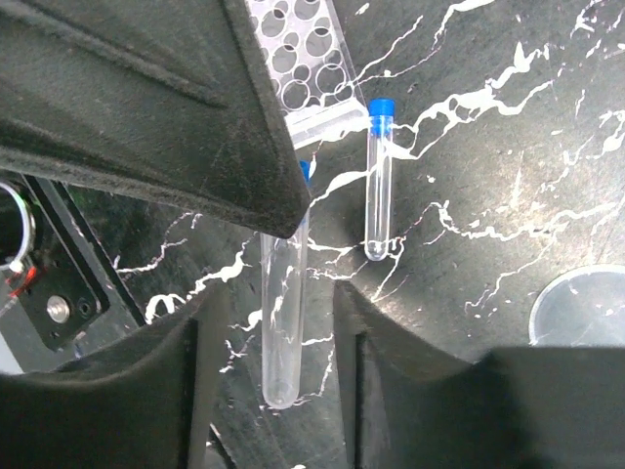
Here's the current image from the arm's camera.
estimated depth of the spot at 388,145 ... 23 cm.
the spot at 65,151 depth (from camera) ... 7 cm.
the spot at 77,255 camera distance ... 31 cm.
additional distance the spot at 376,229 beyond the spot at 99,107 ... 16 cm.
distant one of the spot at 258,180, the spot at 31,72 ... The spot at 258,180.
